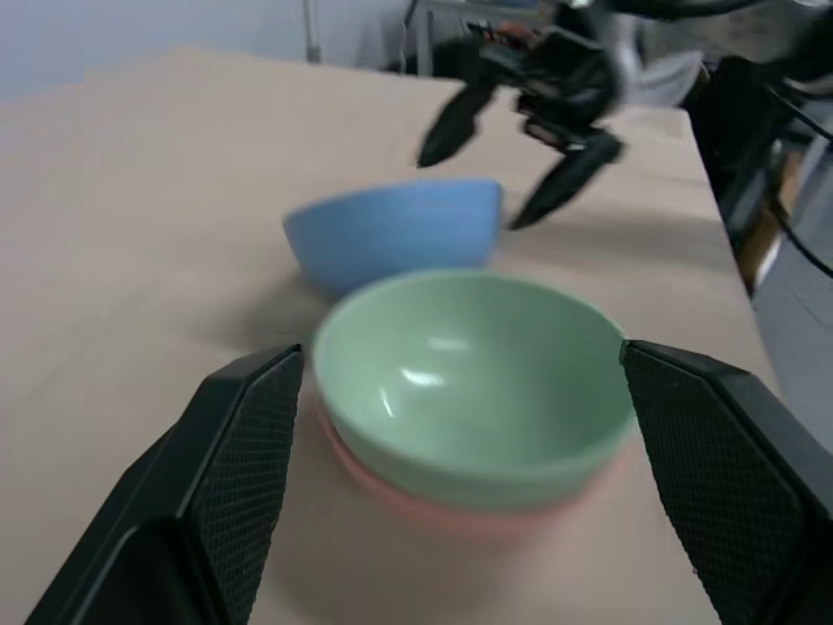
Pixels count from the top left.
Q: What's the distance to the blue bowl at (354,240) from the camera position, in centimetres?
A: Approx. 27.1 cm
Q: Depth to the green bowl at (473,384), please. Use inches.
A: Approx. 10.5 in
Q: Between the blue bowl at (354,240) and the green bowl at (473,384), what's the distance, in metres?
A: Approx. 0.098 m
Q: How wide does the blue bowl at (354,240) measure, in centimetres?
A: Approx. 4.5 cm
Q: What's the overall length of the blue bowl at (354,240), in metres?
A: Approx. 0.119 m
